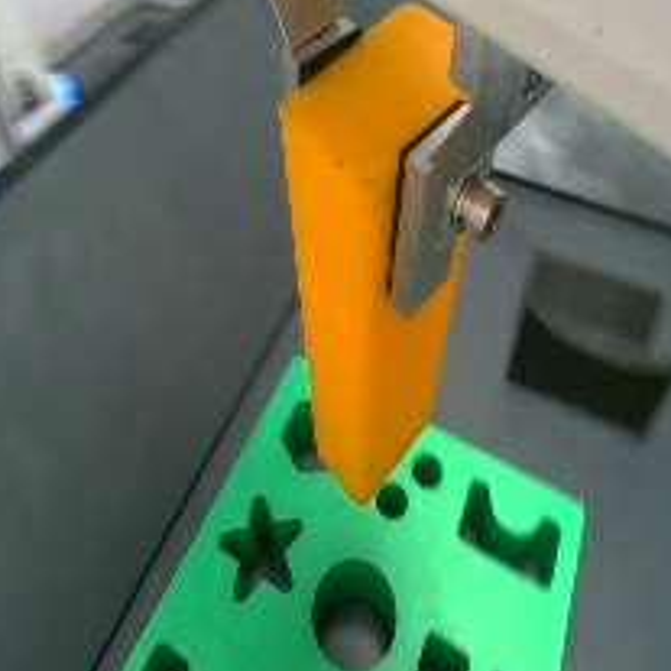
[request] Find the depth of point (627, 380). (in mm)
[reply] 403 mm from the camera.
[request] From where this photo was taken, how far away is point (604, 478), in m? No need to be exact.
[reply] 0.41 m or so.
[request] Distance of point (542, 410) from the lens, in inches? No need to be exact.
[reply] Around 18 in.
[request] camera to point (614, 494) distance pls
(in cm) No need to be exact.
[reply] That's 40 cm.
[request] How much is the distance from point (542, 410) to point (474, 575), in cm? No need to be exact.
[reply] Around 17 cm, point to point.
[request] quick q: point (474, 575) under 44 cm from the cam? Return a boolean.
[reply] True
